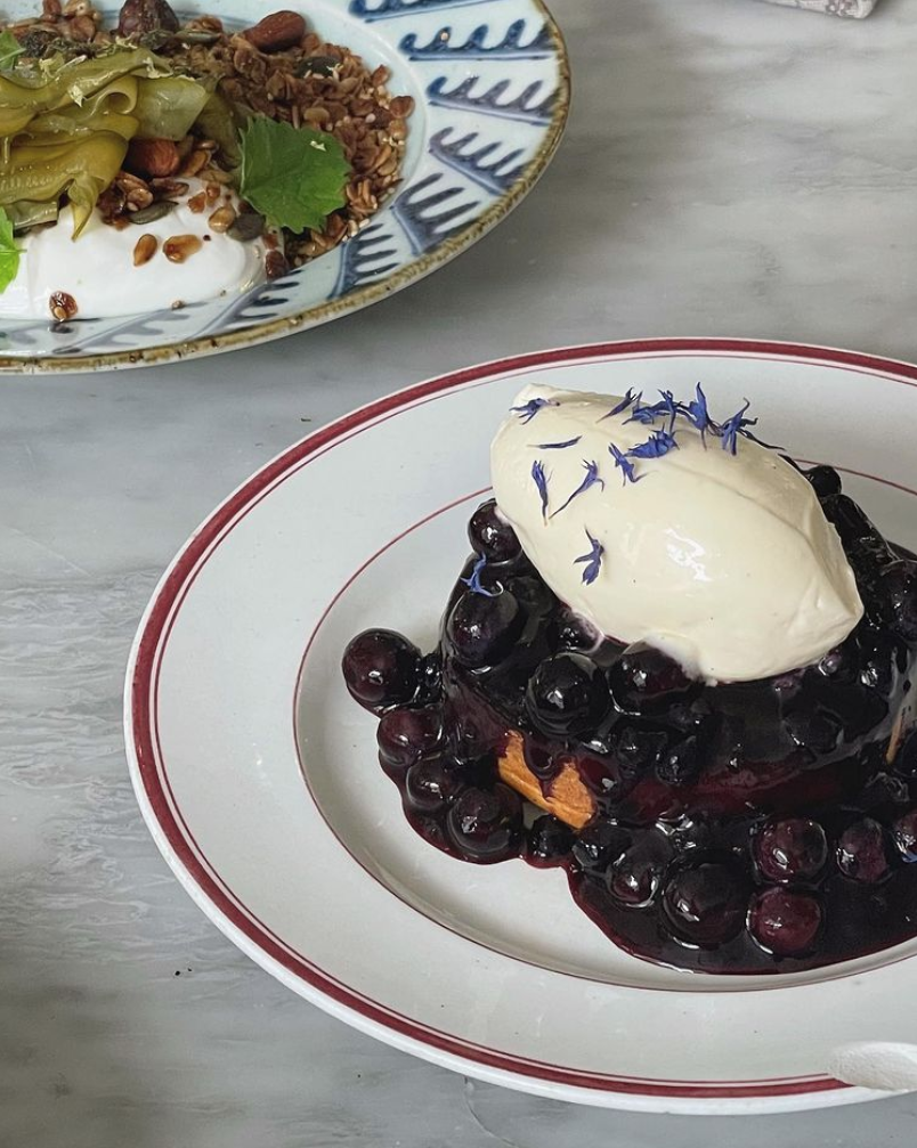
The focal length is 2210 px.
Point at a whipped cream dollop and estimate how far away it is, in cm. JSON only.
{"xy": [673, 537], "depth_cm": 33.9}
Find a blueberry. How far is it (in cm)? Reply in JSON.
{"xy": [566, 695], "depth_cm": 33.8}
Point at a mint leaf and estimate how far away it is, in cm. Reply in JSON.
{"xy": [292, 173], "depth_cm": 49.9}
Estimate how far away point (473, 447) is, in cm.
41.4
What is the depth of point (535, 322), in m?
0.488
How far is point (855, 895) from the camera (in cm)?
34.3
